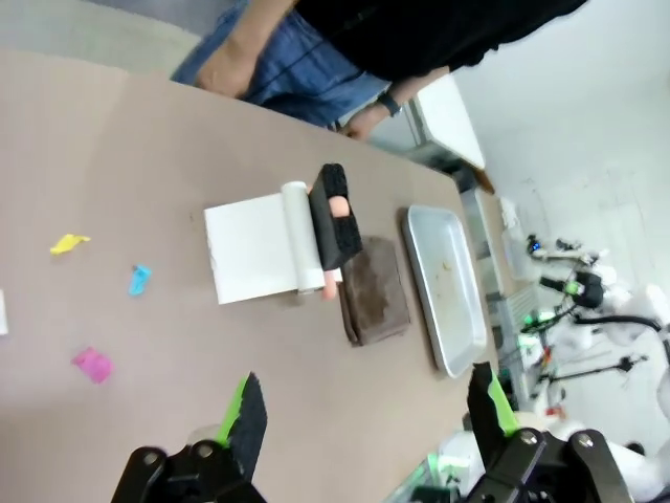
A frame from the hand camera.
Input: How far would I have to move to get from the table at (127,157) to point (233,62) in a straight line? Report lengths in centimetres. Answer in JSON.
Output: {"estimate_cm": 27.0}
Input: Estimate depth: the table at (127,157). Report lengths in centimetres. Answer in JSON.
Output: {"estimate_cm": 32.8}
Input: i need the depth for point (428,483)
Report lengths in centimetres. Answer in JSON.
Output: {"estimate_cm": 81.3}
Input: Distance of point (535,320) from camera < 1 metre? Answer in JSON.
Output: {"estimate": false}
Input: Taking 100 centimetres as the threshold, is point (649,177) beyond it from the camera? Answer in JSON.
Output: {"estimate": true}
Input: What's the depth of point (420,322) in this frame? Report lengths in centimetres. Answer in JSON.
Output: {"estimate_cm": 69.8}
